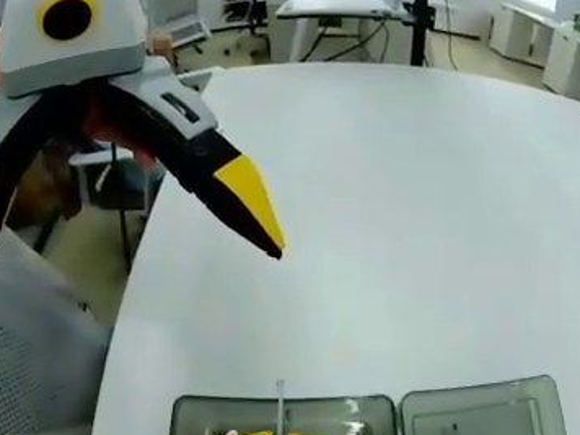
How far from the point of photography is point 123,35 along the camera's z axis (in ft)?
0.441

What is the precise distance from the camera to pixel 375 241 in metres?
0.285

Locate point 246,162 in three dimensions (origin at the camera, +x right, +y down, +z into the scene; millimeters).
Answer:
(-20, -26, 158)

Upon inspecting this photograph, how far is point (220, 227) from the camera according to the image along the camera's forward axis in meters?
0.308

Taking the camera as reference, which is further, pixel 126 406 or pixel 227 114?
pixel 227 114

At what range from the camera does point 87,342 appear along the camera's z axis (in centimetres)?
21.5

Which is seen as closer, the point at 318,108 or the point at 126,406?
the point at 126,406

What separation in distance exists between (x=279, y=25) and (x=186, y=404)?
2.694 metres

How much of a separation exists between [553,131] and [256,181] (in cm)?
58.0

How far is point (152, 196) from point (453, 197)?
71.9 centimetres

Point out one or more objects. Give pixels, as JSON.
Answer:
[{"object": "thin clear divider", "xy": [279, 411]}]

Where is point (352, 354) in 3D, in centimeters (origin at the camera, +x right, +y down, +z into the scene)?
(4.2, 9.0, 21.3)

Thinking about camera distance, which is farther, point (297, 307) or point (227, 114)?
point (227, 114)

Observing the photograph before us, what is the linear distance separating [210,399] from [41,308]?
0.142 meters

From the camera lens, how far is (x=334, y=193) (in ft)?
1.094

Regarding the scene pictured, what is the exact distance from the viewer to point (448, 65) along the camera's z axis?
281.4cm

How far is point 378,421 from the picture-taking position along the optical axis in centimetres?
15.0

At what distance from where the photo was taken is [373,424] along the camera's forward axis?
0.152m
